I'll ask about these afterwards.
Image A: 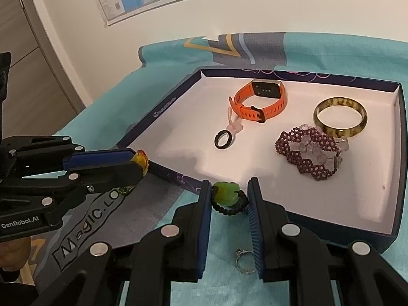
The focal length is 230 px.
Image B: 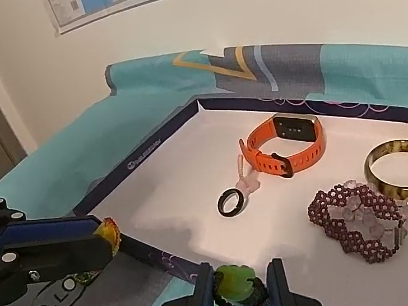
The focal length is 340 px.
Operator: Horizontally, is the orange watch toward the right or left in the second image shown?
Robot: Right.
